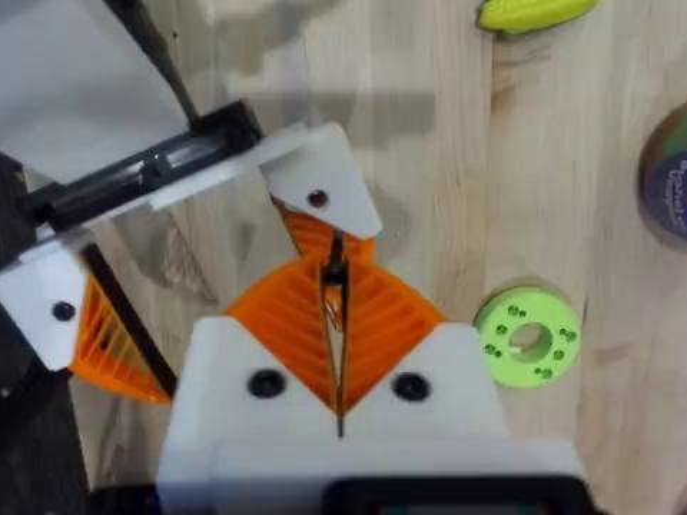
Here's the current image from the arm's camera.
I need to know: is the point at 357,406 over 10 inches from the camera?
no
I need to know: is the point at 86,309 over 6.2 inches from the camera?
yes
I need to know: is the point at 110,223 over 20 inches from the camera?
no
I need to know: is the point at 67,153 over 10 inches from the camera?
no
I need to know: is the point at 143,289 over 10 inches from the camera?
yes
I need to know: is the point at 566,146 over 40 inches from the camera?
no
